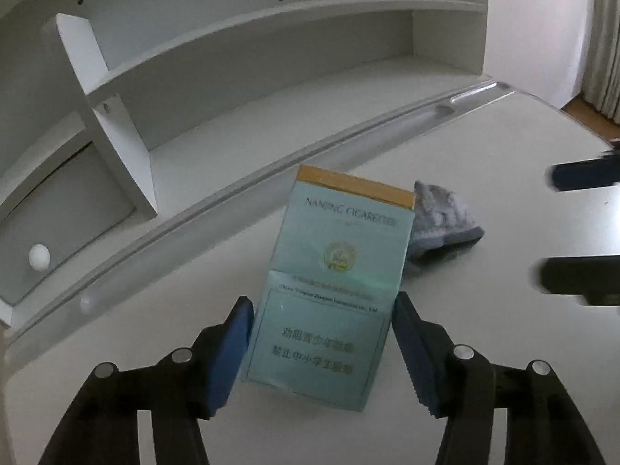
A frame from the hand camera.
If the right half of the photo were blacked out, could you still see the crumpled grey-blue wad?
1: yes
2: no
2
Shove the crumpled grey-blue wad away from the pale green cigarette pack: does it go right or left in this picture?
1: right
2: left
1
